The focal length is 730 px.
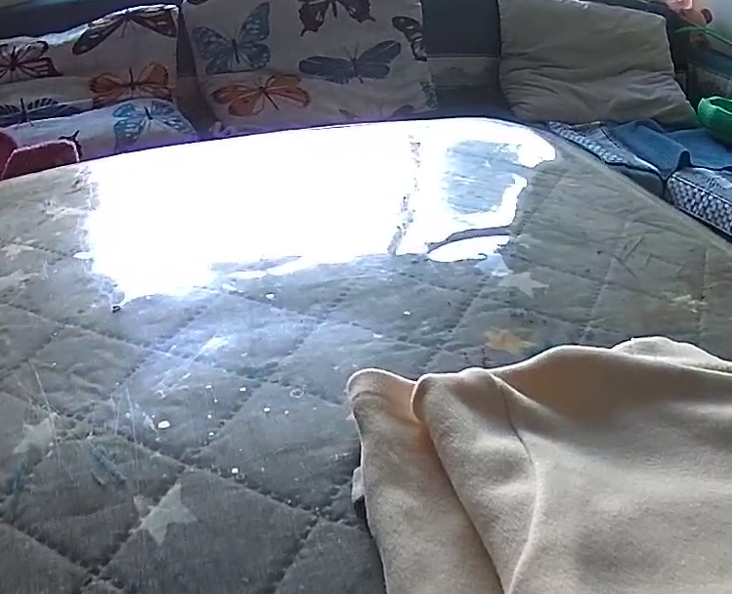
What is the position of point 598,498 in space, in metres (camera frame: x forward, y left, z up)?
(0.196, -0.067, -0.058)

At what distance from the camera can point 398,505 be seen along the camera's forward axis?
205 mm

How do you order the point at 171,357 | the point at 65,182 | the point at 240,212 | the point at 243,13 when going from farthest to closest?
the point at 243,13, the point at 65,182, the point at 240,212, the point at 171,357

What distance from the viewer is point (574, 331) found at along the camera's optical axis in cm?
32.6

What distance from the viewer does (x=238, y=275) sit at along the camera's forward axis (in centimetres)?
36.2

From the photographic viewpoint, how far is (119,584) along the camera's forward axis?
19.5 cm

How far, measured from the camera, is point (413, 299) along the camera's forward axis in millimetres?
345

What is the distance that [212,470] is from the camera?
23.9cm

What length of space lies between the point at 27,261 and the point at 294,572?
0.276m

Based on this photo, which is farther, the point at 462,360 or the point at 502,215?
the point at 502,215

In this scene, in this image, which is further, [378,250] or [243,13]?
[243,13]

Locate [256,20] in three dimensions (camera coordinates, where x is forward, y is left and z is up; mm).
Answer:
(1713, 292, 701)

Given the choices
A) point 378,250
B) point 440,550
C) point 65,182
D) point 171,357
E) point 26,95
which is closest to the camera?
point 440,550

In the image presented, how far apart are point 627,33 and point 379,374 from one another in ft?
6.978

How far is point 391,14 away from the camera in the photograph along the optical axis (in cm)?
182.1

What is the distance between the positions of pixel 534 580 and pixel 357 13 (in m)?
1.817

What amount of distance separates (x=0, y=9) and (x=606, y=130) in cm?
161.8

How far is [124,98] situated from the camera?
1630 mm

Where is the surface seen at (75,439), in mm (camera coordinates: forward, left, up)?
(254, 110, -47)

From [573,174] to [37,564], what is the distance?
0.447 meters

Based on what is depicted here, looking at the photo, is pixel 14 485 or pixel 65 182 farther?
pixel 65 182

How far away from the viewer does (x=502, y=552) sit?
178mm

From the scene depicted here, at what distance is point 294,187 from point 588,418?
28.8cm
